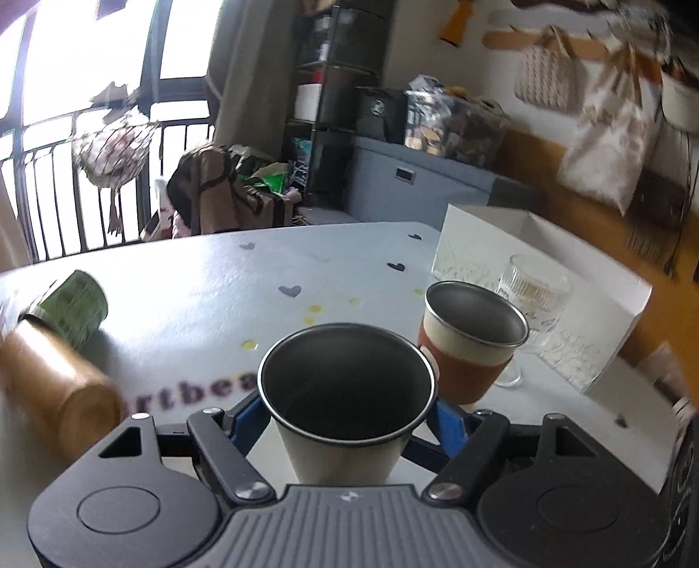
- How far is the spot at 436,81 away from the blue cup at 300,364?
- not in this picture
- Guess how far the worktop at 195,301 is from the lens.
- 34.5cm
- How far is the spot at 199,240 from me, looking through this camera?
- 49.4cm
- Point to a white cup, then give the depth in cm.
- 347,394, 15.6cm
